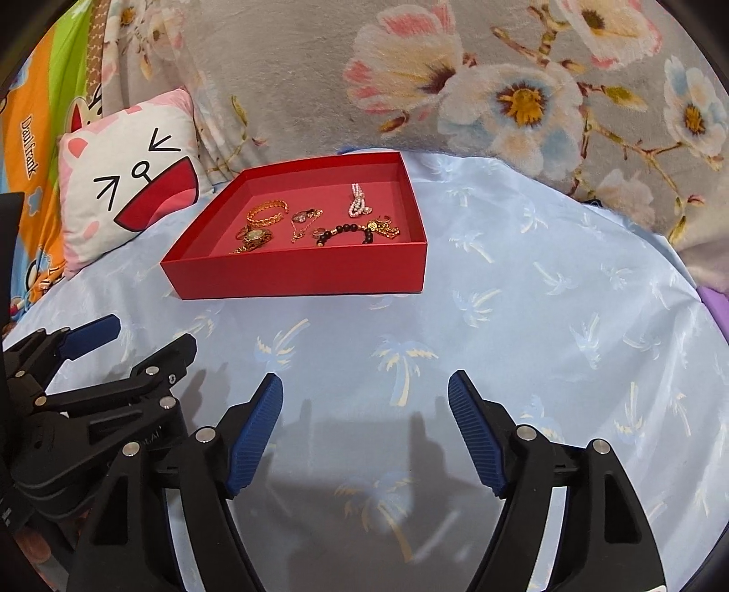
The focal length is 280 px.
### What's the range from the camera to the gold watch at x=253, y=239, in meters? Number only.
0.286

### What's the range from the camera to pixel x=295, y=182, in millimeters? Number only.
394

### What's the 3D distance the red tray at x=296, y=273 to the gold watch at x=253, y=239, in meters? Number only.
0.105

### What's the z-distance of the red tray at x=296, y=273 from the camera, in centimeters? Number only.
22.1

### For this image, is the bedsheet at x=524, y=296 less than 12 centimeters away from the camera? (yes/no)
no

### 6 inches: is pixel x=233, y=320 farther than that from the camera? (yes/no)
yes

